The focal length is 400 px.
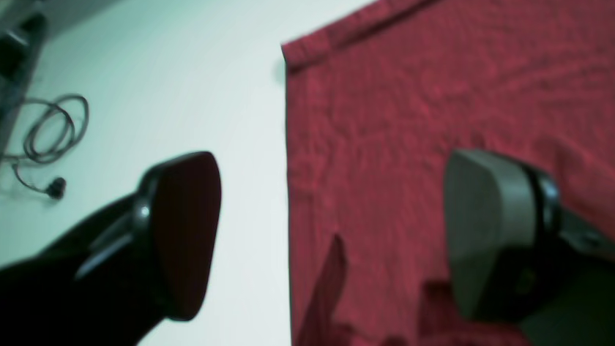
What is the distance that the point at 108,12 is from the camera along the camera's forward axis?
58.3cm

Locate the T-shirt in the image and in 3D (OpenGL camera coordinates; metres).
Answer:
[598, 88], at (0.159, 0.046, -0.207)

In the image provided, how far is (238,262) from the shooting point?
0.935 ft

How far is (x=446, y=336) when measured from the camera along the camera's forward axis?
0.632 feet

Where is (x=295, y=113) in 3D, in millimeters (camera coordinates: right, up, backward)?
(-8, 46, -318)

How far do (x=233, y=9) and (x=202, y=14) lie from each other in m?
0.048

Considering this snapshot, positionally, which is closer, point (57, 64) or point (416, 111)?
point (416, 111)

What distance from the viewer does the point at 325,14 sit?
35.0 cm

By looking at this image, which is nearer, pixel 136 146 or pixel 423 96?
pixel 423 96

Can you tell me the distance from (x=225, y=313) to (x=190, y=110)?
0.671ft

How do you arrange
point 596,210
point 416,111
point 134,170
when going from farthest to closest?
point 134,170, point 416,111, point 596,210

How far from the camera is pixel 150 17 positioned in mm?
518

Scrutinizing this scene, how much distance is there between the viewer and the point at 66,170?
1.528 feet

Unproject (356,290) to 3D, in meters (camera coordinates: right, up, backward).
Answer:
(0.029, -0.069, -0.229)

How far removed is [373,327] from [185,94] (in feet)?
0.980

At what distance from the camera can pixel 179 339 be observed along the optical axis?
0.283 m

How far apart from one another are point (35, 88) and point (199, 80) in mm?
333

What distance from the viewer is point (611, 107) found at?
0.200 metres
